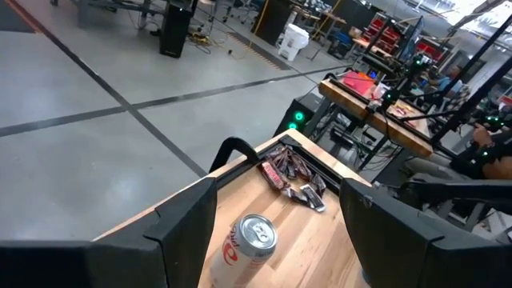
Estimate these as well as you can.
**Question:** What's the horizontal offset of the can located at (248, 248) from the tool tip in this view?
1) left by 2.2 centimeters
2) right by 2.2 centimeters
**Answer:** 1) left by 2.2 centimeters

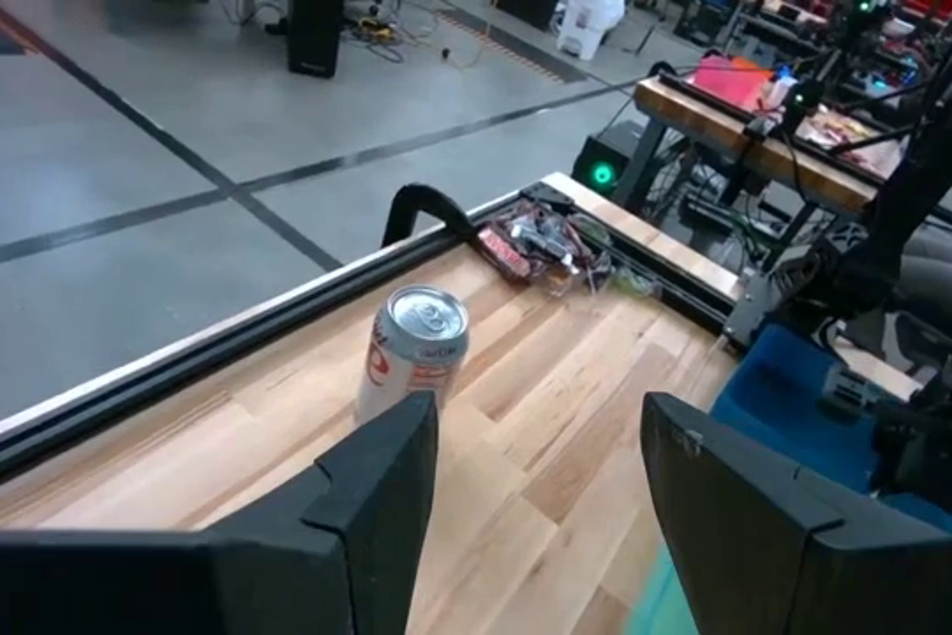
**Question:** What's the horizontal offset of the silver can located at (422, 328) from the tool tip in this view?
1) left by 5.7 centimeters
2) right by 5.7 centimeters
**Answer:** 1) left by 5.7 centimeters

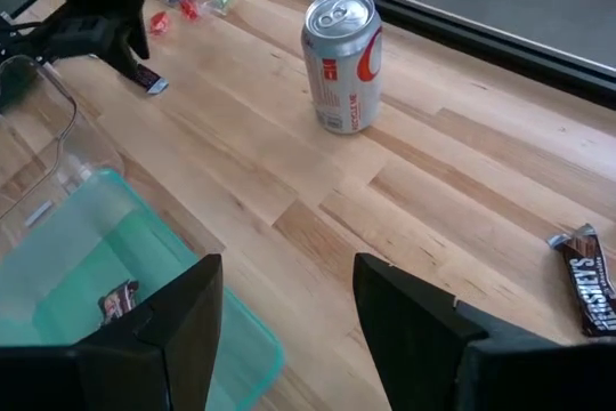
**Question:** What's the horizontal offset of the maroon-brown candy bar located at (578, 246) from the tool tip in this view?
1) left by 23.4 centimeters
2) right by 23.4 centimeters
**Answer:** 2) right by 23.4 centimeters

